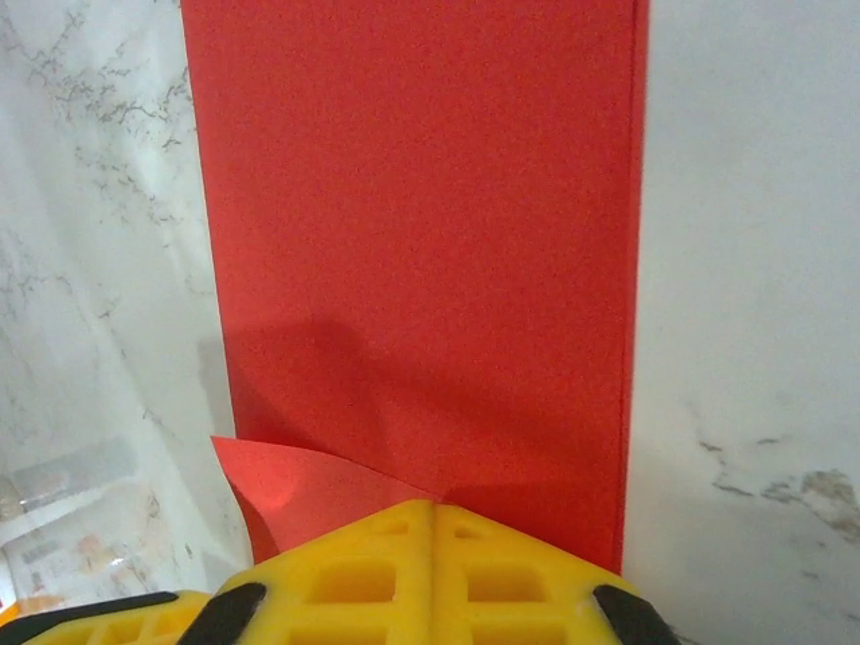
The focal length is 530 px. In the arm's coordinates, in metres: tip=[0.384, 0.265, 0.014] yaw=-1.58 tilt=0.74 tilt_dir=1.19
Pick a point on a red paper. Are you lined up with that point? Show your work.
Red paper: at (422, 161)
Where the gripper would land if lowered straight down: (440, 526)
Error right in the image ≈ -0.002 m
Error up in the image ≈ 0.063 m
Image right, in the arm's axes = (cos(yaw), sin(yaw)) = (cos(-1.58), sin(-1.58)) = (-0.009, -1.000)
Image up, in the arm's axes = (-sin(yaw), cos(yaw)) = (1.000, -0.009)
Move = error right · image right + error up · image up = -0.002 · (-0.009, -1.000) + 0.063 · (1.000, -0.009) = (0.063, 0.001) m
Goal = tip + move = (0.384, 0.265) + (0.063, 0.001) = (0.447, 0.266) m
Length of the move = √(0.063² + 0.001²) = 0.063 m
Lined up (within 0.02 m)? 0.063 ≥ 0.02, so no
